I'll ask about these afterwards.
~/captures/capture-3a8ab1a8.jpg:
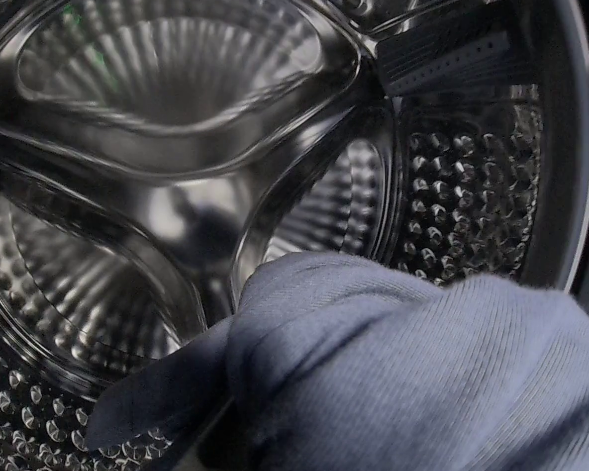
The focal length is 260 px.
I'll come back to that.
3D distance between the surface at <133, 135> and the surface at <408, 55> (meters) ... 0.26
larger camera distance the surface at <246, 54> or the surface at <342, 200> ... surface at <342, 200>
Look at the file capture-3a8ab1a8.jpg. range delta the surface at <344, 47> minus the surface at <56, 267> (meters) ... 0.06
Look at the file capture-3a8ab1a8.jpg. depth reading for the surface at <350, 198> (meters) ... 0.33
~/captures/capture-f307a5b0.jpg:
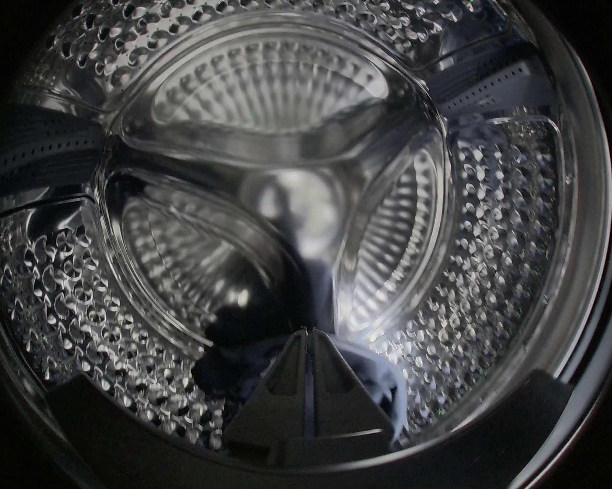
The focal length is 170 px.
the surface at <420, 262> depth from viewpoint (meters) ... 0.26
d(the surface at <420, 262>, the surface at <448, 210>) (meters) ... 0.10
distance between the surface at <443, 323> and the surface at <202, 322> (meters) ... 0.34
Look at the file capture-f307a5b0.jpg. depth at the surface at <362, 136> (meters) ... 0.16
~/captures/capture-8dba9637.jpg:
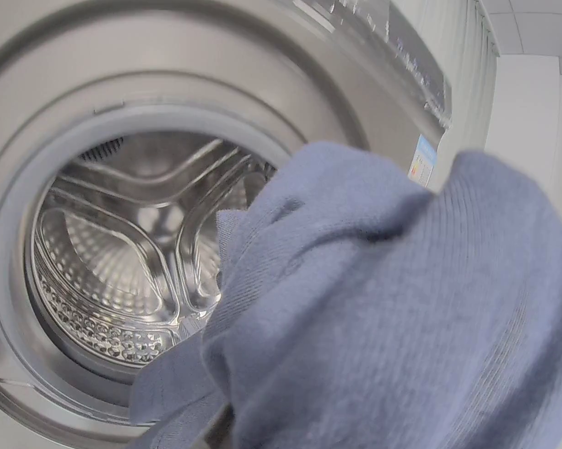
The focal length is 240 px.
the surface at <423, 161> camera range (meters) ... 0.29
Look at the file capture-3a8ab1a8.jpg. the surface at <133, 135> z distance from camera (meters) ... 0.18
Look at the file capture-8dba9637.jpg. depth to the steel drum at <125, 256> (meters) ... 0.41
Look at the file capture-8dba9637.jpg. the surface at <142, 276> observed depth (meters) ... 0.43
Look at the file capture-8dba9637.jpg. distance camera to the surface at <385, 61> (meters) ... 0.21
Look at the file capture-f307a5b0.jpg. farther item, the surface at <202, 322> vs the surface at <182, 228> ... surface at <202, 322>
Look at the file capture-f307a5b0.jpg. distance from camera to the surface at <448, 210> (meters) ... 0.22
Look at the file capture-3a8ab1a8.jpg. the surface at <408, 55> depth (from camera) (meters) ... 0.21
